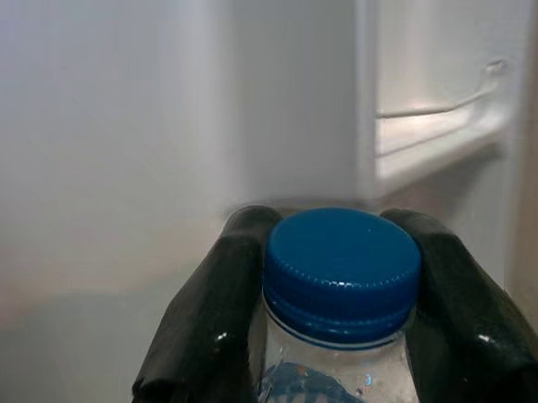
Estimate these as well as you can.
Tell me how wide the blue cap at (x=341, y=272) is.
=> Approximately 2.7 cm.
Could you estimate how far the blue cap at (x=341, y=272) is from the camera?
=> Approximately 6.4 cm.
